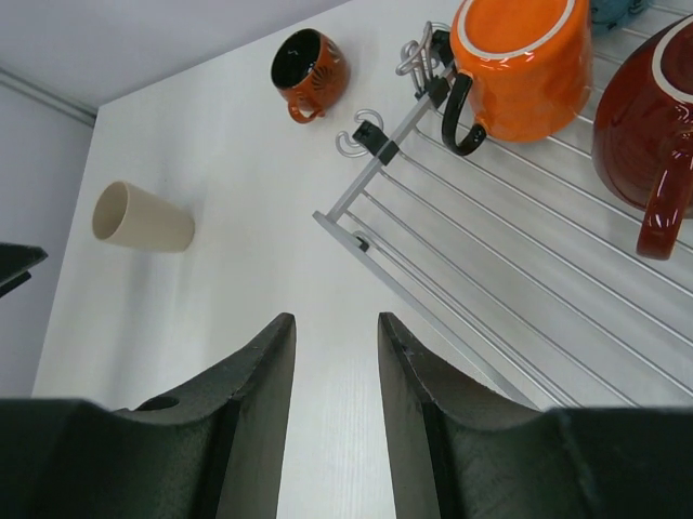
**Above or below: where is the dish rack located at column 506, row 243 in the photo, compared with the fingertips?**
Above.

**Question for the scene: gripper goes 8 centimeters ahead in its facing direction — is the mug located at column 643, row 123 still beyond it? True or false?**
True.

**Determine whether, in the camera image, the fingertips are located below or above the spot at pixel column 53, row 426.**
Above.

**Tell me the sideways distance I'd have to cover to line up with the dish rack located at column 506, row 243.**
Right: 13.7 centimeters.

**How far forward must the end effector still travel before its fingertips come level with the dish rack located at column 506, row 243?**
Around 15.8 centimeters.

